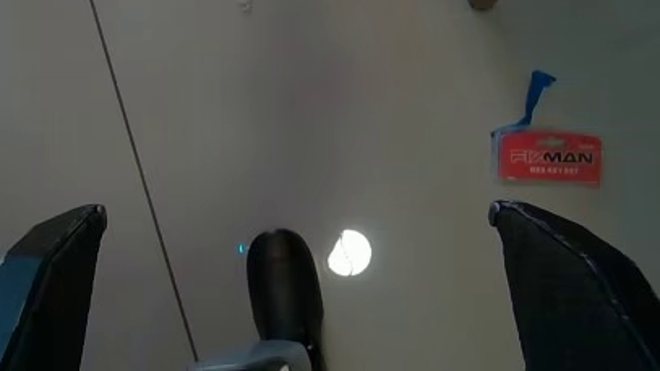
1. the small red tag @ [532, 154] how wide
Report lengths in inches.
1.9 in.
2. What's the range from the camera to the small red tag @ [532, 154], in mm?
660 mm.
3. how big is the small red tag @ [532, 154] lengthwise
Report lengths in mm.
100 mm.
